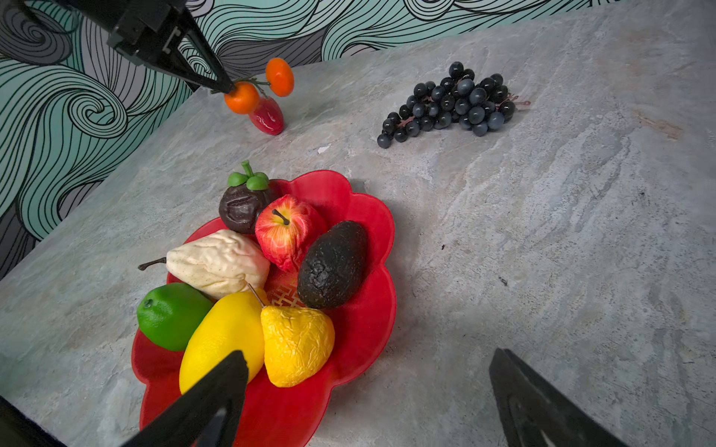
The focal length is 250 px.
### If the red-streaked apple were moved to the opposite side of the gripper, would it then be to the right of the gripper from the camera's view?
yes

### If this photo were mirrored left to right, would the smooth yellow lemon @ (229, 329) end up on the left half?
no

